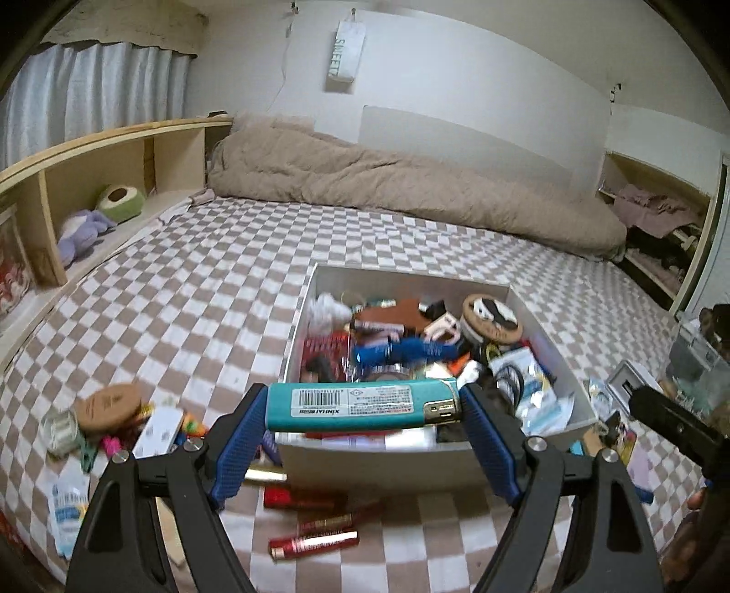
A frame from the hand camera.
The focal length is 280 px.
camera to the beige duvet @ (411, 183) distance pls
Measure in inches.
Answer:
around 37 inches
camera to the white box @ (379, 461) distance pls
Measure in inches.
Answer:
around 7 inches
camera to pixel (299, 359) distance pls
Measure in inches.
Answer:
around 11 inches
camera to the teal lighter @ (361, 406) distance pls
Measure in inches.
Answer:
around 4 inches
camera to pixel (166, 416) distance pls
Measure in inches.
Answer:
around 9 inches
